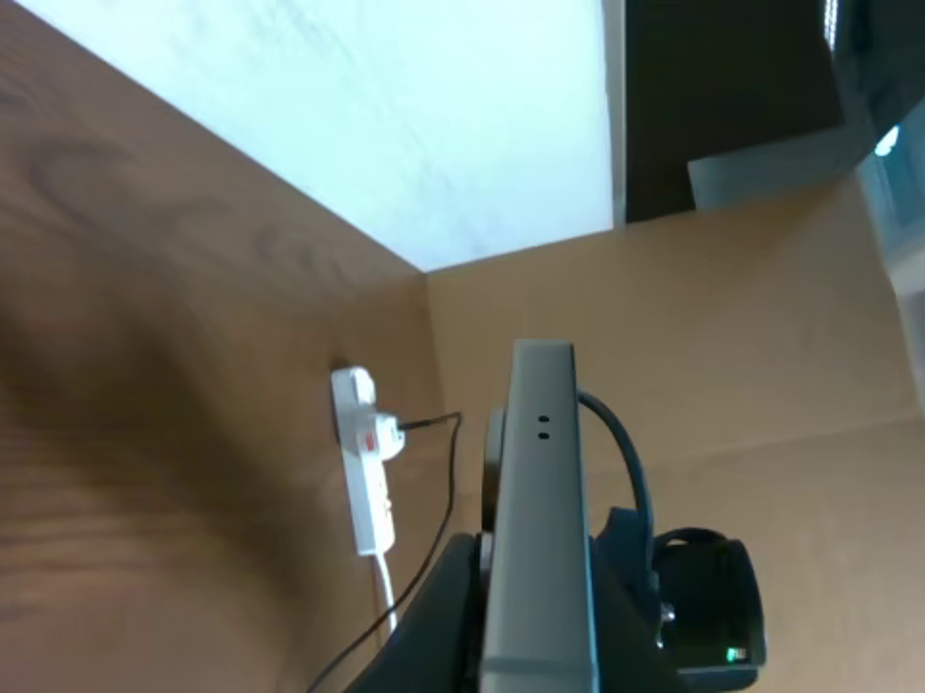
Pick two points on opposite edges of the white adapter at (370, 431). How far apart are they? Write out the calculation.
Physical span: about 20.8 cm
Opposite edges: (360, 367), (389, 548)
Span in the image = sqrt((389 - 360)^2 + (548 - 367)^2) = 183 px
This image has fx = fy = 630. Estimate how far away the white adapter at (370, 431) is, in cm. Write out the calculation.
Depth = focal length * physical span / span in the image = 630 * 20.8 / 183 = 71.6 cm
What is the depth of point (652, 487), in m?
1.033
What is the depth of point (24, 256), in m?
0.347
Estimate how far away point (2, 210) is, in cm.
34.0
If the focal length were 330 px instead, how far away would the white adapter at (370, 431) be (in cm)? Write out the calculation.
Depth = focal length * physical span / span in the image = 330 * 20.8 / 183 = 37.5 cm
